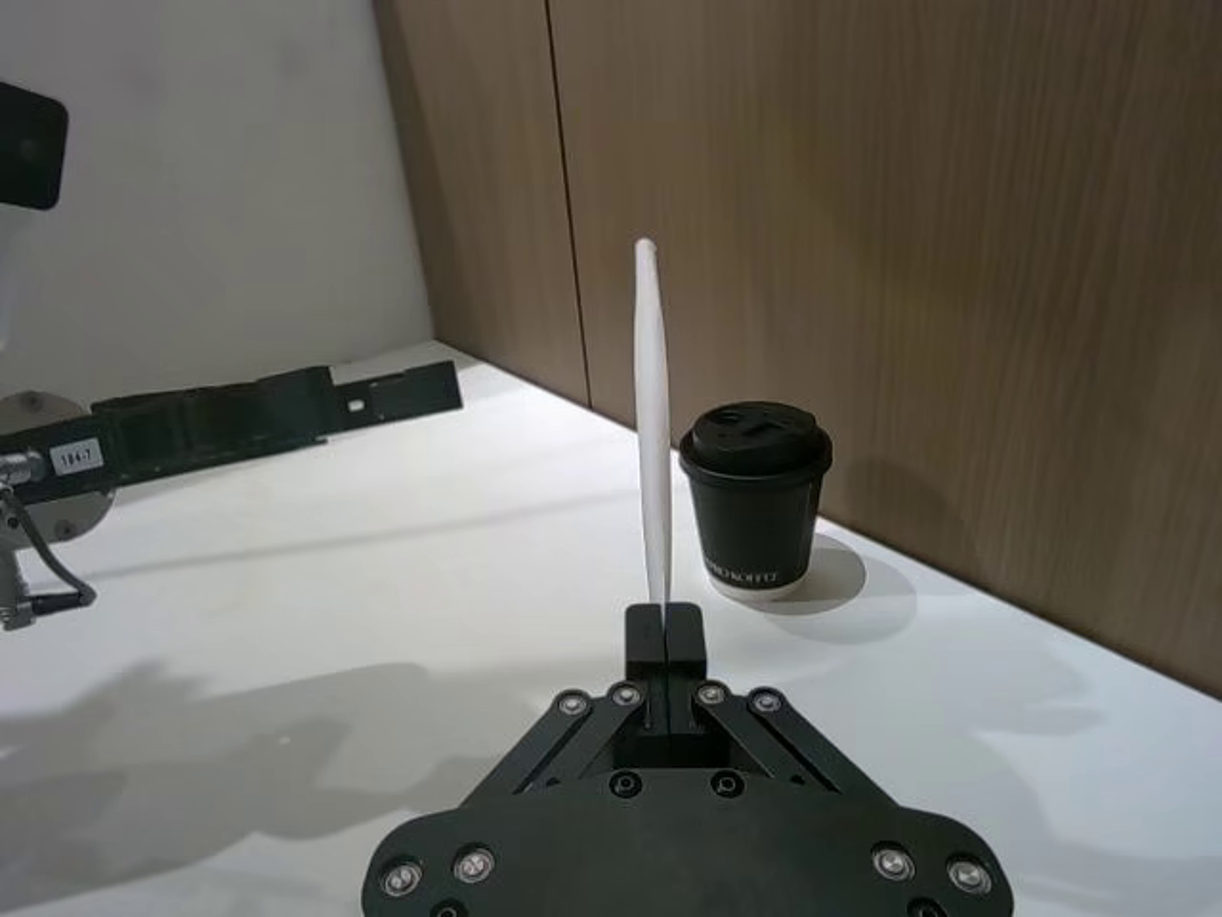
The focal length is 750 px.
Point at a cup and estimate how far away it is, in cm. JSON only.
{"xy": [753, 457], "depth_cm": 41.7}
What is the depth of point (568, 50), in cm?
59.0
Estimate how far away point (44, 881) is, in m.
0.347
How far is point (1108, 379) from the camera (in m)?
0.355
